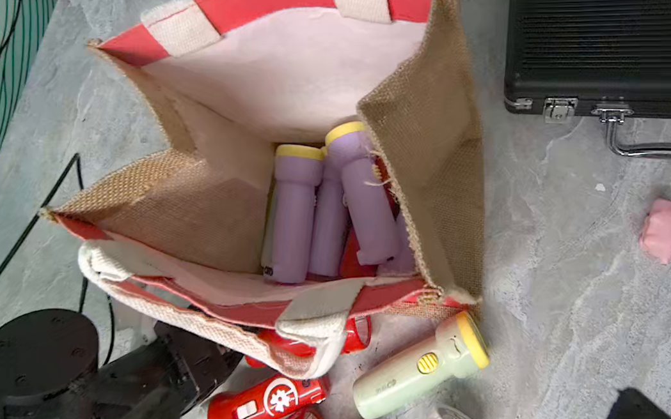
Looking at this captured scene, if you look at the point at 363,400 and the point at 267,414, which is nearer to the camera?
the point at 363,400

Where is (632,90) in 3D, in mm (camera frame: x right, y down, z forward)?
(257, -96, 339)

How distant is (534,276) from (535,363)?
0.07 meters

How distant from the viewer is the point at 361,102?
223mm

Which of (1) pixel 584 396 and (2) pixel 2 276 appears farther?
(2) pixel 2 276

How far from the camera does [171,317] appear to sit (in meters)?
0.27

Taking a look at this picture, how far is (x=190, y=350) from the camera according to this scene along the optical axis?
388 mm

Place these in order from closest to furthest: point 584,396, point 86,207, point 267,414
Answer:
point 86,207, point 584,396, point 267,414

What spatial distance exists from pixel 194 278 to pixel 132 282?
5.1 centimetres

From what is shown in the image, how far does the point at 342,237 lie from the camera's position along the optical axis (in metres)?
0.44

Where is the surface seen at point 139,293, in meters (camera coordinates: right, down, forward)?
(-0.111, 0.044, 0.269)

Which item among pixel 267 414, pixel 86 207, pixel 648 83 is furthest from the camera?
pixel 267 414

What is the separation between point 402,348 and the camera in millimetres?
417

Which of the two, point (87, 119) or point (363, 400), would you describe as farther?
point (87, 119)

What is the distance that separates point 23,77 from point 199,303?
2.270ft

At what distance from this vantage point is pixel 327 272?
0.44 meters

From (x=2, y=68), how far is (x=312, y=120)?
560 mm

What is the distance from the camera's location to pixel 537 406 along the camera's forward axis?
368 mm

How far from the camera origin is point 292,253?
0.42 m

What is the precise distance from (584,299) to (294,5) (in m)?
0.33

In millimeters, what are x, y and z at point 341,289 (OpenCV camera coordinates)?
(5, 38, 231)

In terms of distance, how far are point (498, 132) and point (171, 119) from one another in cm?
30.5

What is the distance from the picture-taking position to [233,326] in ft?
0.85
